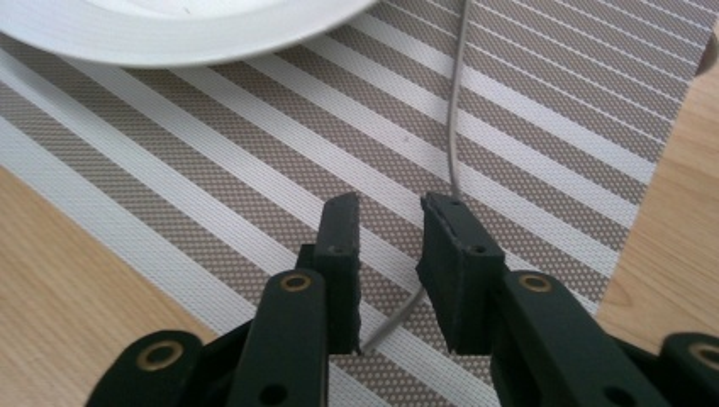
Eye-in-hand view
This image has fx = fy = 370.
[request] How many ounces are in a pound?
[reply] 16 ounces
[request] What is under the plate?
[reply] It is on a striped woven placemat laid over a light wooden surface.
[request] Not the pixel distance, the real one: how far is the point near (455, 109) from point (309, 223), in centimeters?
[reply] Best guess: 7.8 centimeters.
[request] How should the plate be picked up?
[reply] Grip it gently by the rim and keep it level as you lift.
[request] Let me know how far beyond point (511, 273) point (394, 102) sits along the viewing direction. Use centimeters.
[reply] It's 8.7 centimeters deeper.
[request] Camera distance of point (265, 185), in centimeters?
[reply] It's 14.4 centimeters away.
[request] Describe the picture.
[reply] Two black gripper fingers reach over a grey-and-white striped mat with a thin grey cable running across it and part of a white plate at the top left.
